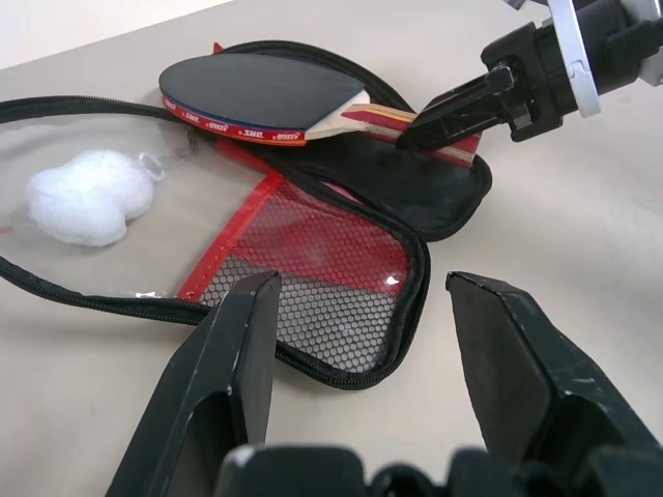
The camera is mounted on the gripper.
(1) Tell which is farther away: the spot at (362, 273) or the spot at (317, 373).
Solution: The spot at (362, 273).
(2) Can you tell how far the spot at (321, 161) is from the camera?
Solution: 28.5cm.
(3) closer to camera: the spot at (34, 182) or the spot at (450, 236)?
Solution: The spot at (34, 182).
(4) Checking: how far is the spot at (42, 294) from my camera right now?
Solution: 15.5cm.
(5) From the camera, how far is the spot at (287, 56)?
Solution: 36.0cm.
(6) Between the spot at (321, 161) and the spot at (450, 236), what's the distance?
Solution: 10.1cm.
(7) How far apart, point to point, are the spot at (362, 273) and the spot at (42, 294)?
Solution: 14.6cm.
